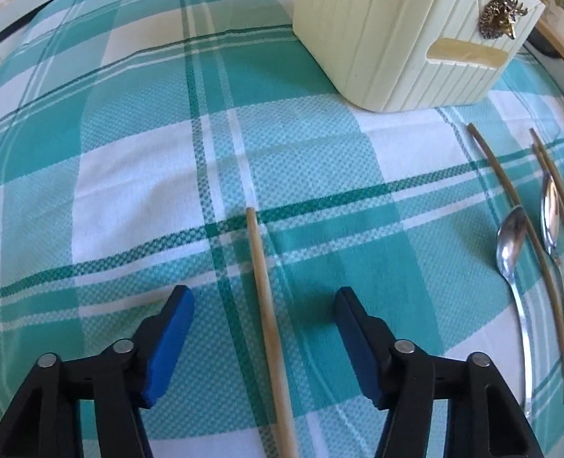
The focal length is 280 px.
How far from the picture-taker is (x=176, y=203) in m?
0.131

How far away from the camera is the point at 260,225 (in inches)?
5.18

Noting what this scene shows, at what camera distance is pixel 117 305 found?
0.366ft

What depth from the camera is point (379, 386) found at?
6.6 cm

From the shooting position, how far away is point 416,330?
4.73 inches

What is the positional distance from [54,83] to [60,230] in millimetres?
158

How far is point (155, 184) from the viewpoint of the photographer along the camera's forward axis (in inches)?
5.25

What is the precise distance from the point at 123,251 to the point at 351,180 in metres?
0.123

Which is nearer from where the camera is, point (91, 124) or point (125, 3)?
point (91, 124)

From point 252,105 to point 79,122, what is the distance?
0.123m

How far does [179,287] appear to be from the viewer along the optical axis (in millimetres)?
108

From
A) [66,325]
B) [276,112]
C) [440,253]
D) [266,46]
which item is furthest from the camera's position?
[266,46]

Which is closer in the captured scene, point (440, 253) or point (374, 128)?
point (440, 253)

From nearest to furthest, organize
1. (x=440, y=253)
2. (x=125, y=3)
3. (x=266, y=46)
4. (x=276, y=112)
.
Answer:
(x=440, y=253) → (x=276, y=112) → (x=266, y=46) → (x=125, y=3)

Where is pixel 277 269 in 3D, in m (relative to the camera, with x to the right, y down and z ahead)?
(-0.002, 0.018, 0.125)

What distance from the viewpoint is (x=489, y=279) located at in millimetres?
132

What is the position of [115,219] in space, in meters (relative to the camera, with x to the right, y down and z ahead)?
(-0.086, -0.004, 0.125)

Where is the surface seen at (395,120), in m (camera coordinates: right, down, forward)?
(0.076, -0.071, 0.163)

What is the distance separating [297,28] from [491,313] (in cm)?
24.3

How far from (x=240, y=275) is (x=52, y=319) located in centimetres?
10.6

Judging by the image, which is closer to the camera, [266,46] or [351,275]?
[351,275]

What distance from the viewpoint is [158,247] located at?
0.402 feet

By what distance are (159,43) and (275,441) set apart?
10.99 inches
